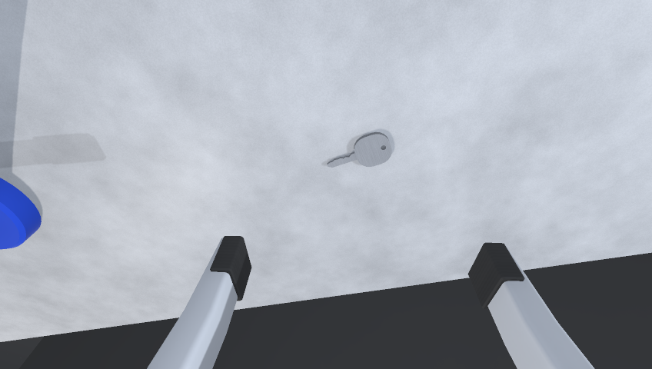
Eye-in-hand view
| depth reading for the key located at [367, 151] | 21.6 cm |
| depth reading for point [457, 183] | 23.8 cm |
| depth reading for point [311, 84] | 18.8 cm |
| depth reading for point [560, 98] | 19.2 cm |
| depth reading for point [199, 121] | 20.5 cm |
| depth reading for point [481, 226] | 26.9 cm |
| point [321, 152] depth value | 22.0 cm |
| point [199, 121]–the key located at [367, 151] distance | 12.7 cm |
